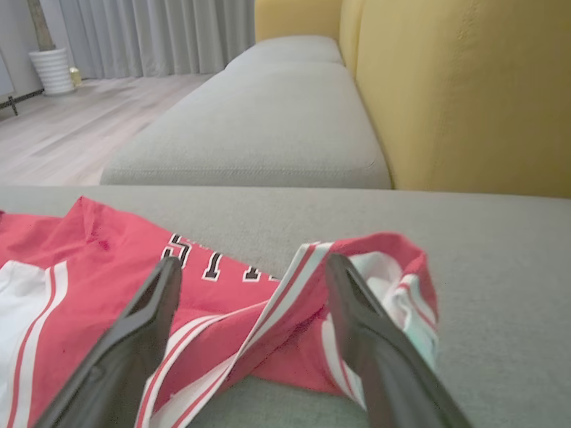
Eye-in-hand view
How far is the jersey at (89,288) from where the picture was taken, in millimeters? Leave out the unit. 252
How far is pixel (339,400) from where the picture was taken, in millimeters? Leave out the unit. 210
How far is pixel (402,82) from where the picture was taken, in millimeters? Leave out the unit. 685
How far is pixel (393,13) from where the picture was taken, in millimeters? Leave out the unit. 844
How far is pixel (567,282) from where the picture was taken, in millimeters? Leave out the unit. 303
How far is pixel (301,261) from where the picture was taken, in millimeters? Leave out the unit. 200
